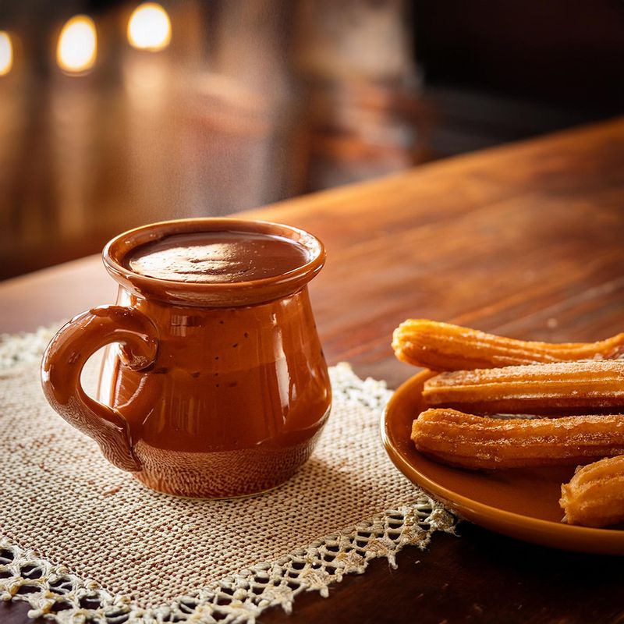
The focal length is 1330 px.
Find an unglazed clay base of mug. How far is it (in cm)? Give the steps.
Location: (221, 469)
Edge pixels: (136, 476), (309, 457)
Apparent size = sqrt((309 - 136)**2 + (476 - 457)**2) = 174 px
Actual size ~ 6.5 cm
Distance = focal length * actual size / apparent size = 1330 * 6.5 / 174 = 49.7 cm
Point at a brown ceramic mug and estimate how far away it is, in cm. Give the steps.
Location: (200, 359)
Edge pixels: (144, 483), (261, 223)
Apparent size = sqrt((261 - 144)**2 + (483 - 223)**2) = 285 px
Actual size ~ 10.5 cm
Distance = focal length * actual size / apparent size = 1330 * 10.5 / 285 = 49.0 cm
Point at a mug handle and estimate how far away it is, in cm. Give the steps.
Location: (72, 363)
Edge pixels: (101, 306), (102, 454)
Apparent size = sqrt((102 - 101)**2 + (454 - 306)**2) = 148 px
Actual size ~ 5.3 cm
Distance = focal length * actual size / apparent size = 1330 * 5.3 / 148 = 47.6 cm
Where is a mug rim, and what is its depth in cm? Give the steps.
Location: (211, 288)
Edge pixels: (104, 262), (324, 264)
Apparent size = sqrt((324 - 104)**2 + (264 - 262)**2) = 220 px
Actual size ~ 8.1 cm
Distance = focal length * actual size / apparent size = 1330 * 8.1 / 220 = 49.0 cm
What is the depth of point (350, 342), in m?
0.675
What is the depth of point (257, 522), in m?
0.496
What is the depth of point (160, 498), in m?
0.509
